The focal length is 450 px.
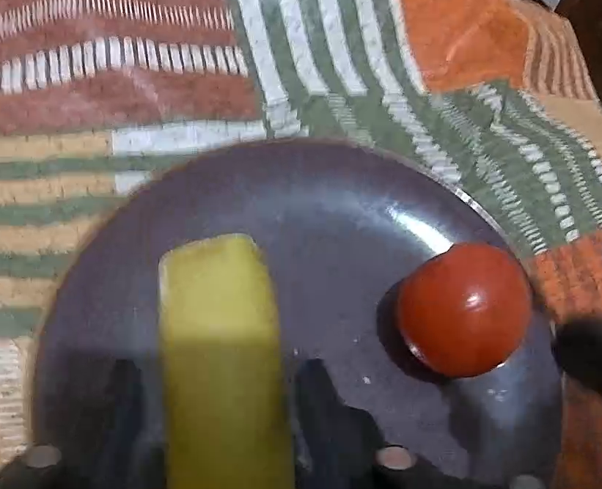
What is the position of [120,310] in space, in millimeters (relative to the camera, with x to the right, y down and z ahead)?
(-58, 22, 138)

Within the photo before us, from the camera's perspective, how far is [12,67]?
0.179 meters

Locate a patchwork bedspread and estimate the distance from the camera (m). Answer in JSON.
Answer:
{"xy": [75, 5], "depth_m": 0.187}

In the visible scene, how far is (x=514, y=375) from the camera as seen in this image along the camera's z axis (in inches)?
6.28

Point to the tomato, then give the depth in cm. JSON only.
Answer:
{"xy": [462, 309], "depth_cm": 13.3}

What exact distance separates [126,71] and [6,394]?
15.6cm

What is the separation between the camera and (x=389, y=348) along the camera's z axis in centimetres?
15.9

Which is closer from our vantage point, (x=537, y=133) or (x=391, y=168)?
(x=391, y=168)

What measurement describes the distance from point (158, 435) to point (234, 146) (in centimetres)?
10.9

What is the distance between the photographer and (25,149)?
171 millimetres

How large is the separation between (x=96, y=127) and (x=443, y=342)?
6.82 inches

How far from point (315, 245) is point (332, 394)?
0.075 metres

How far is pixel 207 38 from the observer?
0.225m

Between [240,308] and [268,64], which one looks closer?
[240,308]

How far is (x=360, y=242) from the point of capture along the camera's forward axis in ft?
0.567

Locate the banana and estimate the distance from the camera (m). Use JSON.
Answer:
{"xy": [226, 424], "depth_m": 0.103}

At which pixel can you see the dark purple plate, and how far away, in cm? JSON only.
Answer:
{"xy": [330, 201], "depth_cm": 17.5}

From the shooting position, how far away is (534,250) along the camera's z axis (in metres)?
0.197

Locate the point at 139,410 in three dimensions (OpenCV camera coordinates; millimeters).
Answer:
(-38, 40, 99)

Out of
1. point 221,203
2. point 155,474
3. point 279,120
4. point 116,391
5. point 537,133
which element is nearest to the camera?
point 116,391

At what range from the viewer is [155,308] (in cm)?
14.2
